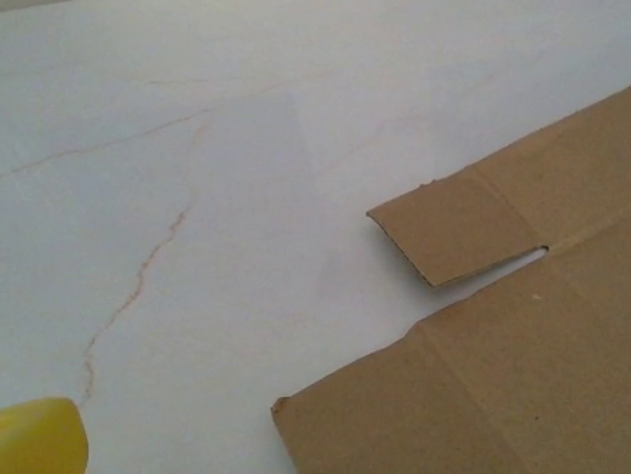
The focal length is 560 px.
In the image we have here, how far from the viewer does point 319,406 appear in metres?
0.173

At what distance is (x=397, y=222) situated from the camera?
20.4 centimetres

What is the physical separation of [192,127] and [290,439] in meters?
0.165

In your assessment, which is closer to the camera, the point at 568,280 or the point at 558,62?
the point at 568,280

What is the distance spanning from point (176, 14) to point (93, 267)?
7.86 inches

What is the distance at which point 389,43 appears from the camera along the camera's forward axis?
29.5cm

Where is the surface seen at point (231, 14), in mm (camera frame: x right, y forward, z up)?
(-51, 345, 137)

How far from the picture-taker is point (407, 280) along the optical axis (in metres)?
0.197

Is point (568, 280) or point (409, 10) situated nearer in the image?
point (568, 280)

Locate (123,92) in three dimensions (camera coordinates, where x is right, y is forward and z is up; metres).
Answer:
(-0.104, 0.308, 0.079)

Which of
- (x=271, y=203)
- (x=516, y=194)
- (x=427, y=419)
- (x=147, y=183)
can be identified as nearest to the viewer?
(x=427, y=419)

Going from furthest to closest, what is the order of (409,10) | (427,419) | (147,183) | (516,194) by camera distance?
(409,10) → (147,183) → (516,194) → (427,419)

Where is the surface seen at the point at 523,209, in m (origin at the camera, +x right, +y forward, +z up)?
(0.078, 0.207, 0.010)

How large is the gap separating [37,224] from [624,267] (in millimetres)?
235

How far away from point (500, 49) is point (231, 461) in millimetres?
226

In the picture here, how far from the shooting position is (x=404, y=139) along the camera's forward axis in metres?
0.244

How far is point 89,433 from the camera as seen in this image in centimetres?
18.2

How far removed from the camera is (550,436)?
0.506 feet

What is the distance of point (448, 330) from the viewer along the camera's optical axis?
0.593ft

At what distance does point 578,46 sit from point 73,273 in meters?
0.253

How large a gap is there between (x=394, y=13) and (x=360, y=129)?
0.103 m

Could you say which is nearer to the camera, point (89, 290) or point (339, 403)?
point (339, 403)

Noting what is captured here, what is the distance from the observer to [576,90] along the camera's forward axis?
0.245 m
